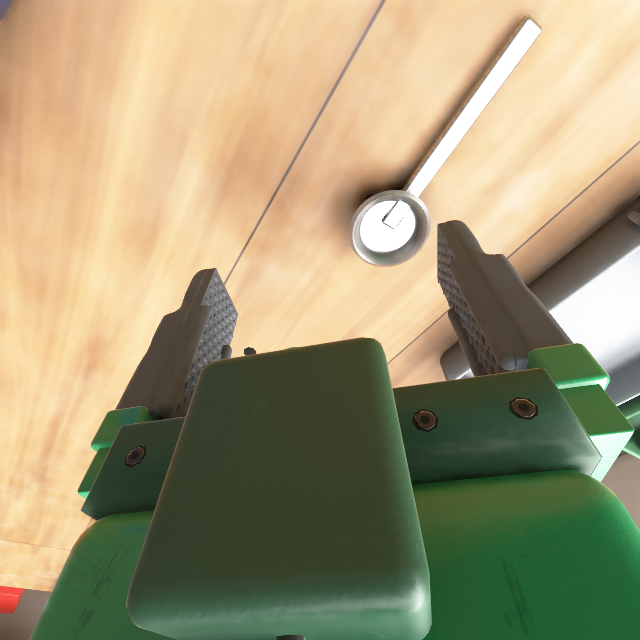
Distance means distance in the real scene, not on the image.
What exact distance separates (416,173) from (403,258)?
0.147ft

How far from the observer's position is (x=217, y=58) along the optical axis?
0.15m

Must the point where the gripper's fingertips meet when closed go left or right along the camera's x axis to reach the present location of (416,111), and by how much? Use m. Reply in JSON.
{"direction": "right", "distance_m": 0.042}

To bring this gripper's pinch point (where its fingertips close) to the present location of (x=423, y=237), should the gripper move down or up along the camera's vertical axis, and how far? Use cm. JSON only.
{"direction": "up", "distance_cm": 2.4}

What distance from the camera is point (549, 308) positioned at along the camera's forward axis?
206 millimetres

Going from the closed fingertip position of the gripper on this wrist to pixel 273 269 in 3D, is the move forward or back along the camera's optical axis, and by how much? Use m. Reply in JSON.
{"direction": "forward", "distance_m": 0.065}

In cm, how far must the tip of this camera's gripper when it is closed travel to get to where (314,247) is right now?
6.0

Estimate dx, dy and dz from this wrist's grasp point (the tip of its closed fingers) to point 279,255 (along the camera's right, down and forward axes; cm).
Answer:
(-2.9, -1.9, 5.8)

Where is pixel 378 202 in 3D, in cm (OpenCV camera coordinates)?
(3.1, -6.2, 18.4)

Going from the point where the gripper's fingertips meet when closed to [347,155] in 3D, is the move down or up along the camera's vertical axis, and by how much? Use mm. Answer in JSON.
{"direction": "up", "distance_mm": 62}

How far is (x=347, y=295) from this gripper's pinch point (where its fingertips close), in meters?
0.08

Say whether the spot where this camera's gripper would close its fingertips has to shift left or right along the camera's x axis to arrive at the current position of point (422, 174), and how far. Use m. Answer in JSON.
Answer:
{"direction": "right", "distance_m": 0.048}

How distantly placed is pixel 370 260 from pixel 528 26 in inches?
4.58

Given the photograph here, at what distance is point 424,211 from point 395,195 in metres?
0.02

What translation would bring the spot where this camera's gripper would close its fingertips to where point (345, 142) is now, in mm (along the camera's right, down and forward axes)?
(9, -67, 17)

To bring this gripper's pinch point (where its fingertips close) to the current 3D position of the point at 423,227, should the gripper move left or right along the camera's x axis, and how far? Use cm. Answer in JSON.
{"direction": "right", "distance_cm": 5.2}

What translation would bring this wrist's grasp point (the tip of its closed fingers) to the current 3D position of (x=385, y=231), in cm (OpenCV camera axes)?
(3.3, -2.9, 4.0)

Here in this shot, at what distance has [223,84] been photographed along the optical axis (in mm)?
158

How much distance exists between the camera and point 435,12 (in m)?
0.14

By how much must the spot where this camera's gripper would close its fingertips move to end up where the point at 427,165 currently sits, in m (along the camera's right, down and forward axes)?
(0.049, -0.055, 0.016)
